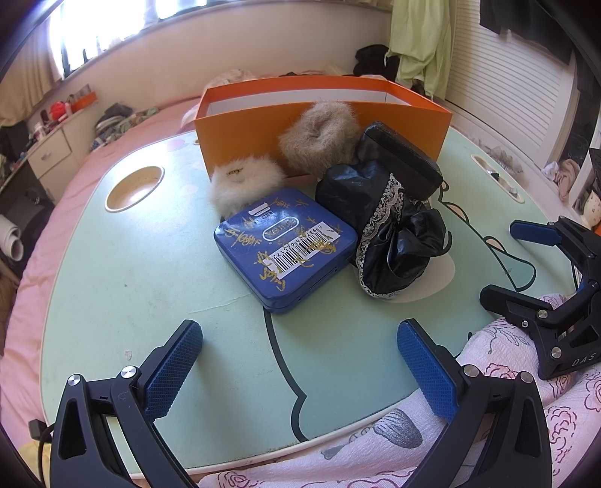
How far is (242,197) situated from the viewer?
14.3cm

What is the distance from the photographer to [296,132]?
0.440 ft

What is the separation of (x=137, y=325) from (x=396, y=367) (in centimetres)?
14.8

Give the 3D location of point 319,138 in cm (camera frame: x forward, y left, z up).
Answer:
(12.6, -1.2, 7.0)

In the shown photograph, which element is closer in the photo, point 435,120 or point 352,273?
point 352,273

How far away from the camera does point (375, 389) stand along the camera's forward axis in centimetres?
9.3

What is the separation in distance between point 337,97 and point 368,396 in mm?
305

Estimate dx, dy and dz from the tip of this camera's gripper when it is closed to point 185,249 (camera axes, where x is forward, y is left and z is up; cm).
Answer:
(1.4, 7.8, 3.8)

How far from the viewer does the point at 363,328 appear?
0.113 meters

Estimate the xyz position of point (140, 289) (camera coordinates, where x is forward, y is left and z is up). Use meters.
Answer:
(0.126, 0.105, -0.023)

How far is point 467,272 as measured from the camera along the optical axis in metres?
0.131

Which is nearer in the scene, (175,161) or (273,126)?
(273,126)

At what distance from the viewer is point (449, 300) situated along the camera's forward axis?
0.394 feet

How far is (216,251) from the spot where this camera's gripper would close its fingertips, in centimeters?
6.7

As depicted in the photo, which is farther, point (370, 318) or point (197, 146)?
point (197, 146)

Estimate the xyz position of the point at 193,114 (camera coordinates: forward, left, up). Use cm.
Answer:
(42.2, 24.5, 32.6)

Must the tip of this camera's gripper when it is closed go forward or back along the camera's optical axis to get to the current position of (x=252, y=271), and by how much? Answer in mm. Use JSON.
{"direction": "back", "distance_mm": 20}

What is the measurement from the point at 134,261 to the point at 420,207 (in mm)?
197

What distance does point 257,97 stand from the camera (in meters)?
0.218

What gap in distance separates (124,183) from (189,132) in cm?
12.3

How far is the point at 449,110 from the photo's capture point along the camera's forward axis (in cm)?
74.8

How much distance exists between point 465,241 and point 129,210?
0.972 feet

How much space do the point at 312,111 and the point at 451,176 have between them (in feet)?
0.577

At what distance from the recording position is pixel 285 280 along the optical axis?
108mm

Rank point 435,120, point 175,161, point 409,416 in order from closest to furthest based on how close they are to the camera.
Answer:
point 409,416 < point 435,120 < point 175,161

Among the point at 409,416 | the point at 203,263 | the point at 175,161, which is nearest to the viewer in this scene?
the point at 409,416

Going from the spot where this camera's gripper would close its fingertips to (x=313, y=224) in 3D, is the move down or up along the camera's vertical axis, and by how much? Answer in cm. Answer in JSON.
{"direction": "up", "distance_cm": 5.2}
